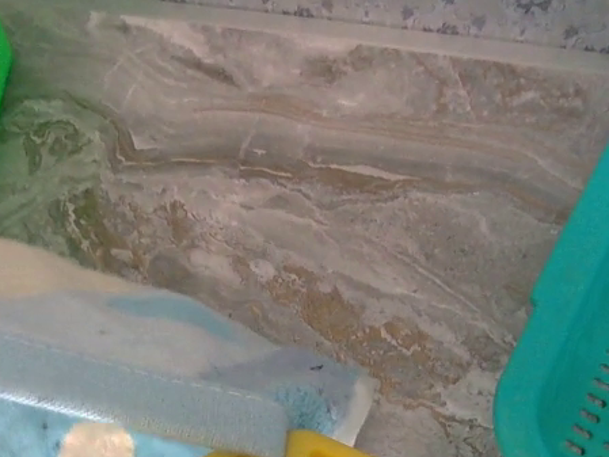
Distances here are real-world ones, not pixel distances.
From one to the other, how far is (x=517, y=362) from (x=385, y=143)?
0.20 meters

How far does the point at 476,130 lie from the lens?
356 mm

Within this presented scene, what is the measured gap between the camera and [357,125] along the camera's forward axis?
36.7cm

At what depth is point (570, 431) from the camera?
0.26 m

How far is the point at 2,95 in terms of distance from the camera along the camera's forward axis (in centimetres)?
41.2

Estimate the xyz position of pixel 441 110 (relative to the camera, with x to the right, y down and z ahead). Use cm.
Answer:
(9.2, -7.9, 36.6)

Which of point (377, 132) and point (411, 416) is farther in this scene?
point (377, 132)

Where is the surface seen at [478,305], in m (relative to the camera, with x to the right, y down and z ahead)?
(0.097, 0.044, 0.300)

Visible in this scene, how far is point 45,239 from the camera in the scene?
0.35 m

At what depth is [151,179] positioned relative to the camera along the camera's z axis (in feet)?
1.19

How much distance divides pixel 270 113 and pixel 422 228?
13.7 cm

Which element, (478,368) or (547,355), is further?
(478,368)

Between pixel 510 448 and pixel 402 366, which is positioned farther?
pixel 402 366

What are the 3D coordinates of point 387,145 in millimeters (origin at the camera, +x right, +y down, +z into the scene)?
(54, -54, 357)

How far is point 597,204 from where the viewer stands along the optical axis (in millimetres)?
207

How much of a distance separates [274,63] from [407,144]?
122mm

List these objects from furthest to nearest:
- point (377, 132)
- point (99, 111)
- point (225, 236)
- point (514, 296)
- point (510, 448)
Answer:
1. point (99, 111)
2. point (377, 132)
3. point (225, 236)
4. point (514, 296)
5. point (510, 448)

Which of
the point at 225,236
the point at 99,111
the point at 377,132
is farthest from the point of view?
the point at 99,111

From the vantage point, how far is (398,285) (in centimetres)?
31.0

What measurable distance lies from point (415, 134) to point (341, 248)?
0.316ft

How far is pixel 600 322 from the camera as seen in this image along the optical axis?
0.28 m

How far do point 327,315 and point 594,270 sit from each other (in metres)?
0.15

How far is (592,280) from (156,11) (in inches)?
15.58
